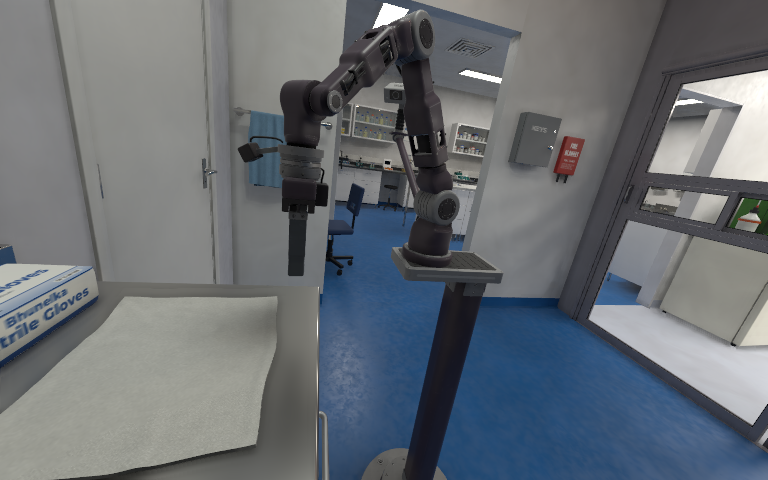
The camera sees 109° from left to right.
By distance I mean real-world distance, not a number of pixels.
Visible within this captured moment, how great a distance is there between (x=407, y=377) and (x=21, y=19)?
1.842m

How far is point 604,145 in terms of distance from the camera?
233.8 centimetres

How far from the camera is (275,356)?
0.431 meters

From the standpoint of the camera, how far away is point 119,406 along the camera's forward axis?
31.9cm

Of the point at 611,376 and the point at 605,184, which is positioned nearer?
the point at 611,376

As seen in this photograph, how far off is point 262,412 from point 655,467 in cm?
192.6

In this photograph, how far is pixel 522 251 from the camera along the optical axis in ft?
8.218

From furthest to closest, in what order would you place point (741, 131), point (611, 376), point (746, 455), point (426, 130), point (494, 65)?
1. point (494, 65)
2. point (741, 131)
3. point (611, 376)
4. point (746, 455)
5. point (426, 130)

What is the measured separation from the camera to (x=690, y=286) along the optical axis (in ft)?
9.319

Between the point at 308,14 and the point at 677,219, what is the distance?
2741 mm

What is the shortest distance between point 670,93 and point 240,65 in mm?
2921

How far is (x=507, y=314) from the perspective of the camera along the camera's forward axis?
99.30 inches

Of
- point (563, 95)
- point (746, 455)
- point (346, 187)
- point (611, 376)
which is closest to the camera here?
point (746, 455)

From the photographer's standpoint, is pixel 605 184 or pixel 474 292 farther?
pixel 605 184

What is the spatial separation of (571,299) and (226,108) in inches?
126.08

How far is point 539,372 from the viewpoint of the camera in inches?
72.14

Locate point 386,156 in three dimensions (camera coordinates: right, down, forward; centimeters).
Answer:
(6.0, -199.9, 665.3)

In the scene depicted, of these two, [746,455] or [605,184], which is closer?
[746,455]

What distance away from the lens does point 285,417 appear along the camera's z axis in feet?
1.109

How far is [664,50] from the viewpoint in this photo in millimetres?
2053

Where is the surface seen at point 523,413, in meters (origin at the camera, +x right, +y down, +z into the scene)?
(0.753, 0.936, 1.500)

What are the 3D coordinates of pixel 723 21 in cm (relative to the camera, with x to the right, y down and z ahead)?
(214.5, -138.1, 175.6)

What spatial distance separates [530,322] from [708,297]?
1899 millimetres
